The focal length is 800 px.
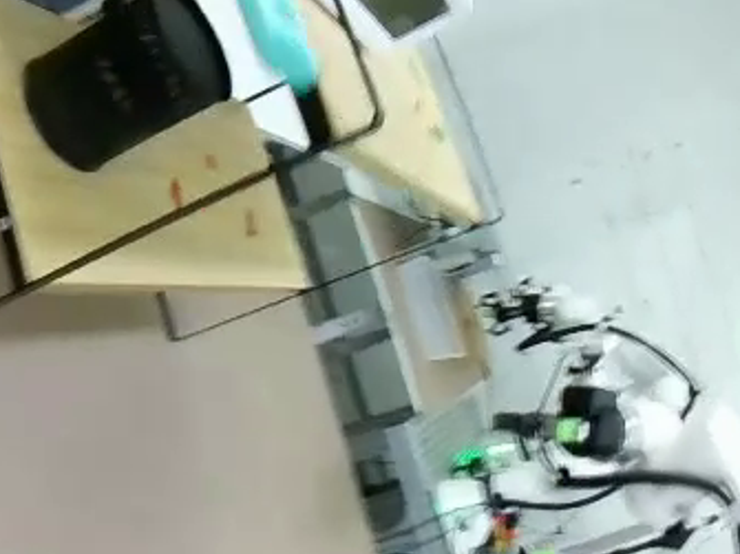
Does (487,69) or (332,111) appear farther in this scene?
(487,69)

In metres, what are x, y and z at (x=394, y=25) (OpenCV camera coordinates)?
(0.016, -0.137, 0.426)

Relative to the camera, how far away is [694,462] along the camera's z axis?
0.947 metres

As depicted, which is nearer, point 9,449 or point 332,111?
point 332,111

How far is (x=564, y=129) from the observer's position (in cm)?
329.7

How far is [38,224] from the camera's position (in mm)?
411

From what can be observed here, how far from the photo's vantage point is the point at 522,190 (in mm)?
3336

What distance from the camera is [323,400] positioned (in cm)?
113.6

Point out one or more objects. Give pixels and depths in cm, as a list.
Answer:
- shelf (107, 199): 48.5 cm

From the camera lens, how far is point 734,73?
310.9 centimetres

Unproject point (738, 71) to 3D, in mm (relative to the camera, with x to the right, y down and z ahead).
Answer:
(1585, -879, 3105)

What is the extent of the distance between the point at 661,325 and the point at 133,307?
2.812 m

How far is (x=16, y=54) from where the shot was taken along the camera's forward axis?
445 millimetres

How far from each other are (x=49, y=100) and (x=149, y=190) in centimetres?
11.8

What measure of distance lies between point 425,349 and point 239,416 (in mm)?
1310

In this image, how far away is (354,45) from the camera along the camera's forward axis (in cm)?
37.2

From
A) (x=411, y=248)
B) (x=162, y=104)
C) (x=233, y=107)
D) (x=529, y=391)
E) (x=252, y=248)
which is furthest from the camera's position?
(x=529, y=391)

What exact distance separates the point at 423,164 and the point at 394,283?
1.654 metres
